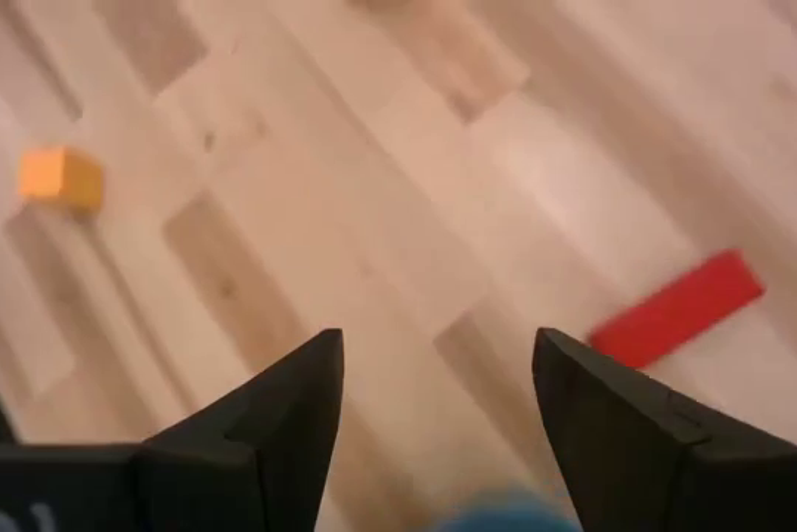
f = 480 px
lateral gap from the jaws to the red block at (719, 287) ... 13.8 cm right
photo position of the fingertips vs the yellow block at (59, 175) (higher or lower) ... lower
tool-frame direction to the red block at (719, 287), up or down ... down
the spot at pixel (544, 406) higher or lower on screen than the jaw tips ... lower
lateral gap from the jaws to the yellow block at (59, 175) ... 20.5 cm left
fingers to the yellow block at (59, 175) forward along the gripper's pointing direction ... 17.6 cm
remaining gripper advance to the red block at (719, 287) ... 10.7 cm
